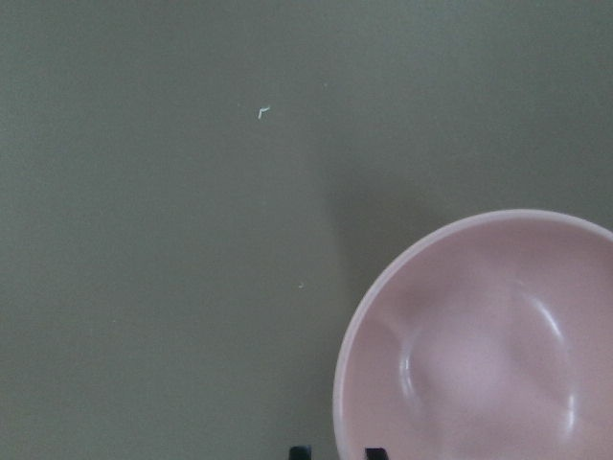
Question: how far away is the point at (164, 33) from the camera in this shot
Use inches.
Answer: Roughly 8.3 inches from the viewpoint.

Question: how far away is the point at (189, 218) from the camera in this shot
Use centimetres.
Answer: About 20.6 centimetres from the camera.

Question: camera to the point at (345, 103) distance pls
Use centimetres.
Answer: Its depth is about 21.2 centimetres.

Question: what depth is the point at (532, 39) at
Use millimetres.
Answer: That's 217 millimetres.

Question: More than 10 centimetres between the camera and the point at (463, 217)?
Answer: Yes

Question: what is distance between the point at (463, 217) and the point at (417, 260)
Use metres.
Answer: Looks like 0.052 metres.

